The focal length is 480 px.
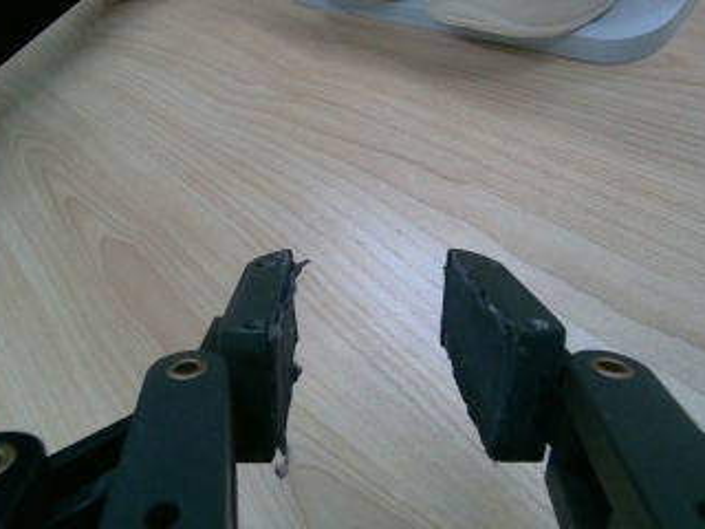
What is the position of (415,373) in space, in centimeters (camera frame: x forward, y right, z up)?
(17.1, 2.2, -3.9)

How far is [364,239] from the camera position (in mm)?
207

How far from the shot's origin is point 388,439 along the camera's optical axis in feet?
0.530

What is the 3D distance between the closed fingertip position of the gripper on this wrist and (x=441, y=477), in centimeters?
7.6

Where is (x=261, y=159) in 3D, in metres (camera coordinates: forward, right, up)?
(0.255, -0.049, 0.056)

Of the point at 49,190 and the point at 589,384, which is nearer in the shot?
the point at 589,384

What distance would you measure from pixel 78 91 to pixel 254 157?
0.209m

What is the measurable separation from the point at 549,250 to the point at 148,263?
0.188 m

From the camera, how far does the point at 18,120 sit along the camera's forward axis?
373 millimetres

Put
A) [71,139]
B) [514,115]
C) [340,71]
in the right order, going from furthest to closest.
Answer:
1. [71,139]
2. [340,71]
3. [514,115]

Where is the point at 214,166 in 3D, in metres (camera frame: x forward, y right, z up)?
(0.264, -0.077, 0.055)

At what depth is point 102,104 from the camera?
0.341 metres

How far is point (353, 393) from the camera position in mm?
173

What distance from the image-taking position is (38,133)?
0.351 metres

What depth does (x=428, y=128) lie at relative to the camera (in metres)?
0.229

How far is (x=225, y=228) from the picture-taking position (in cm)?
23.7

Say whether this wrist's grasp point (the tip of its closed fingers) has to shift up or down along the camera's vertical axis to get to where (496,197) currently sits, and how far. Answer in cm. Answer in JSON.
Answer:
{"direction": "up", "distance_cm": 3.4}

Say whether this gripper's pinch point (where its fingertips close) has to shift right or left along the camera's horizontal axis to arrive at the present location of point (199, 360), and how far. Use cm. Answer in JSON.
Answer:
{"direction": "left", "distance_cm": 2.7}

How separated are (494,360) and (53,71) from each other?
0.460 m

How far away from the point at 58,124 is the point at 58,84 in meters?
0.059

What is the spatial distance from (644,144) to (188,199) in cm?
21.4

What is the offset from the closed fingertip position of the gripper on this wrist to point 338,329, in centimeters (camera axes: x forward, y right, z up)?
(7.6, -1.0, -1.9)

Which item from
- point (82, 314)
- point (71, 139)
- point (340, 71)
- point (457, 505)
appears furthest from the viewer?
point (71, 139)

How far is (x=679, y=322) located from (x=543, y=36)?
131 mm

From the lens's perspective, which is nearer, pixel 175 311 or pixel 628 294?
pixel 628 294

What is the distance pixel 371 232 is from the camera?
20.8 centimetres

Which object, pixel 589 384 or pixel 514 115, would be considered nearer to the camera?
pixel 589 384
